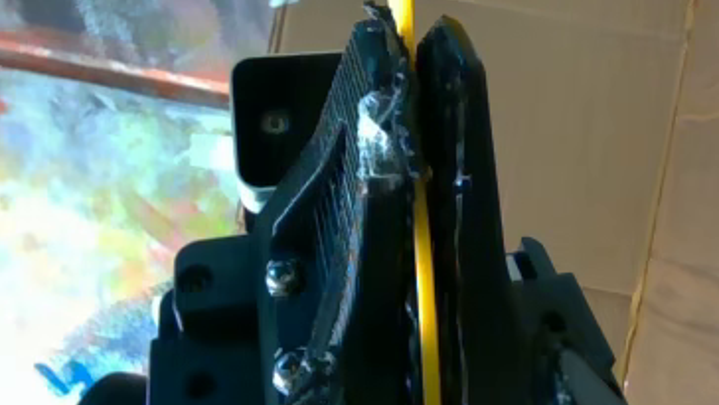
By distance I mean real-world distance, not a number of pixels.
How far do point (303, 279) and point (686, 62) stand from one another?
0.910m

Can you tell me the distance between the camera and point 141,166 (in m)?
0.998

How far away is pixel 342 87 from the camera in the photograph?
3.84 inches

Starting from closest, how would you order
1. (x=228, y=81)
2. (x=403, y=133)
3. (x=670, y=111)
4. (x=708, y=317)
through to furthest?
1. (x=403, y=133)
2. (x=708, y=317)
3. (x=670, y=111)
4. (x=228, y=81)

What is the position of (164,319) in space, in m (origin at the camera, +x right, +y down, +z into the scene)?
(-0.044, 0.027, 0.155)

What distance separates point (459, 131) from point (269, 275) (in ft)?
0.194

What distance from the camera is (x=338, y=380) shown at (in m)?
0.094

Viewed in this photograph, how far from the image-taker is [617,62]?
0.892m

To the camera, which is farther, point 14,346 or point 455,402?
point 14,346

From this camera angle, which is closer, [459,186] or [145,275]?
[459,186]

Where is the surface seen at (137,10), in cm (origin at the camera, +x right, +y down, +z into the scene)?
(-33.3, -29.2, 99.0)

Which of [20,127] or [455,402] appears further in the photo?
[20,127]

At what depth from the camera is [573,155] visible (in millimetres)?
905

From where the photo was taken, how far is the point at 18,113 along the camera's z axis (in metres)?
1.021

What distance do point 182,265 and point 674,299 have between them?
76.7 cm

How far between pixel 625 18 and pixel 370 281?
92.7 centimetres

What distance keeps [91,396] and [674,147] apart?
84.5 centimetres

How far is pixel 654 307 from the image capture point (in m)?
0.837

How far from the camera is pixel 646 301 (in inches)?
34.47

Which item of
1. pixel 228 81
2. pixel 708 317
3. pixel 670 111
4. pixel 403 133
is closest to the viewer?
pixel 403 133

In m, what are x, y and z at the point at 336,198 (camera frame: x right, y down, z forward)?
(-0.004, -0.001, 0.111)

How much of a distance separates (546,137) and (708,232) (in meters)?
0.270

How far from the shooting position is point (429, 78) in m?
0.093
